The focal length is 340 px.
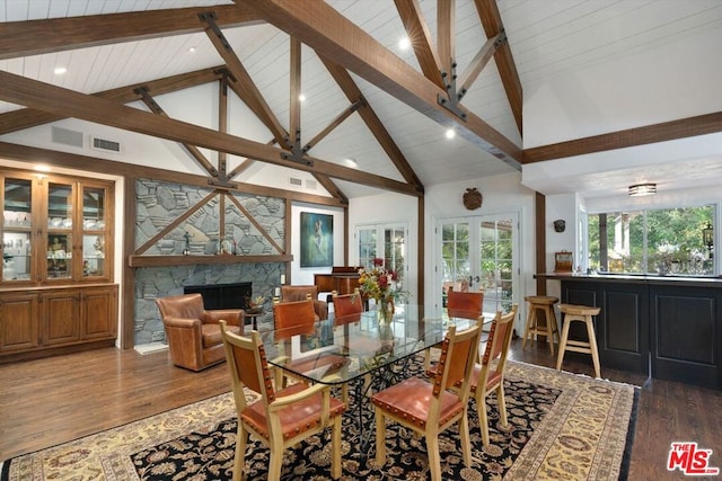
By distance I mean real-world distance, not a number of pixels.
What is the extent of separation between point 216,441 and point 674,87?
5.44m

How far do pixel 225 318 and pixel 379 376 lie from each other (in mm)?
2556

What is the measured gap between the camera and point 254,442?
8.31ft

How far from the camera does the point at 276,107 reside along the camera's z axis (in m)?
6.55

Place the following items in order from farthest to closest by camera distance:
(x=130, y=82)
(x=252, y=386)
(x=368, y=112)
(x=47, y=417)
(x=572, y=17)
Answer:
(x=368, y=112), (x=130, y=82), (x=572, y=17), (x=47, y=417), (x=252, y=386)

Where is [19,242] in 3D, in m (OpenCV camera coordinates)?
(-4.59, 0.03, 4.59)

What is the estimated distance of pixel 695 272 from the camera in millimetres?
5102

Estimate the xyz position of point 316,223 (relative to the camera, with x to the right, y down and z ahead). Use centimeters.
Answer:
(-103, -39, 787)

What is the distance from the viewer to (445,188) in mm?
6727

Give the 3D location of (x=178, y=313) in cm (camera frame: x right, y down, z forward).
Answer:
(-241, 97, 450)

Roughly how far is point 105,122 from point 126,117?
0.18 metres

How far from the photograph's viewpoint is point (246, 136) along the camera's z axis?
645 cm

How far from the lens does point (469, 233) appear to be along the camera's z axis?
6312 millimetres

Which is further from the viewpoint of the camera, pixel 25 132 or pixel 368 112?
pixel 368 112

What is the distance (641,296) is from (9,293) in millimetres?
7641

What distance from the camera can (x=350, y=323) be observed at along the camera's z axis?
11.6 ft

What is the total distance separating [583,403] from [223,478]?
303cm

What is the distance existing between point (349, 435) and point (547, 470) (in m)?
1.36

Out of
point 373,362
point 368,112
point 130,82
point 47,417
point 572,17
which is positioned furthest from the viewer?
point 368,112

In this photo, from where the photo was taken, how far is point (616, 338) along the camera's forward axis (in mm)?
4051

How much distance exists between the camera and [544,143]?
14.4 ft

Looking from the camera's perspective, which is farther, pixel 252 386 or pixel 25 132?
pixel 25 132

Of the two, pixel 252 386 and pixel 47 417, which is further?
pixel 47 417
